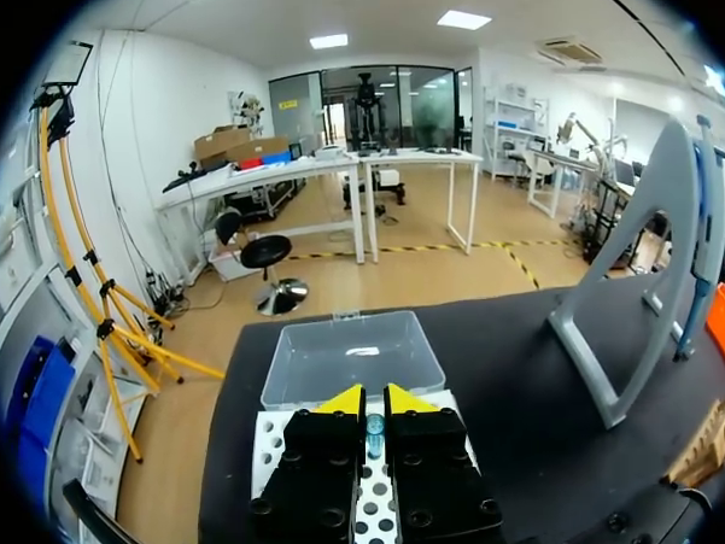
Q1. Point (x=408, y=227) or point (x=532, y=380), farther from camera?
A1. Point (x=408, y=227).

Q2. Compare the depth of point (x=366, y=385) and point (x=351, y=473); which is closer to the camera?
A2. Point (x=351, y=473).

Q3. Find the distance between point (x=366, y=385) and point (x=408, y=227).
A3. About 2.20 m.

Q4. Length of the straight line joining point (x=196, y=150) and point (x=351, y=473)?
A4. About 3.06 m.

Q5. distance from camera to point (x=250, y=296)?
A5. About 1.65 m.

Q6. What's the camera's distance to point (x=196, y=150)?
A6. About 2.11 m.

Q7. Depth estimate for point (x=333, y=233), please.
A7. About 2.34 m.

